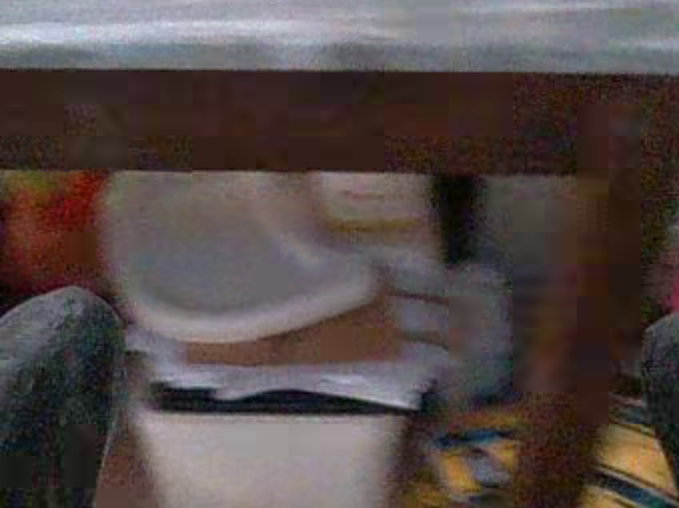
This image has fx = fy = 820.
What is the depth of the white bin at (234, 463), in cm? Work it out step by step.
Real size ≈ 29.1 cm
Opposite edges: (144, 459), (392, 471)
Apparent size = √((392 - 144)² + (471 - 459)²) = 248 px
Distance from the camera = focal length × real size / apparent size = 820 × 29.1 / 248 = 96.2 cm
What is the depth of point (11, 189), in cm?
104.6
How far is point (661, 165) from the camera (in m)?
0.468
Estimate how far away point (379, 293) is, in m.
0.959
